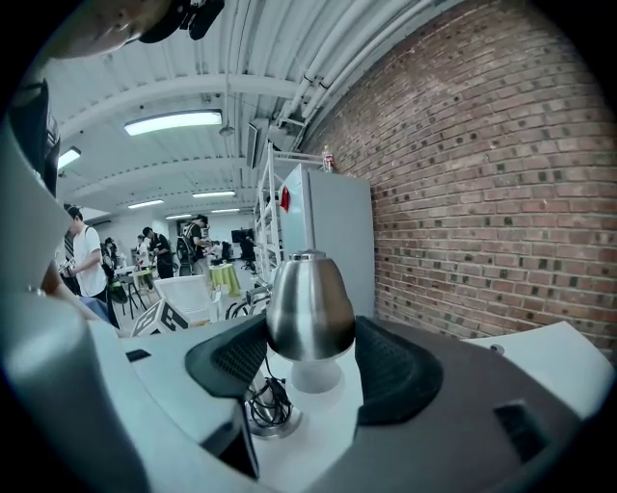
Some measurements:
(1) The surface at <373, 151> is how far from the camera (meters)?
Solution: about 0.969 meters
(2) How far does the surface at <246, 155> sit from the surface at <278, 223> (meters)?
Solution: about 2.505 meters
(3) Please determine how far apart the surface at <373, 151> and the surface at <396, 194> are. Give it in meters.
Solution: about 0.407 meters
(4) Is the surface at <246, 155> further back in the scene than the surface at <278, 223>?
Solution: yes
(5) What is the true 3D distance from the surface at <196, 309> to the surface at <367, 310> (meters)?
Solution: about 1.520 meters
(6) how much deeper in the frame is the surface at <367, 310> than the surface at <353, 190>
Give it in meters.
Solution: about 0.143 meters
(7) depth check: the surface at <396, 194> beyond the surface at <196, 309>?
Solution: no
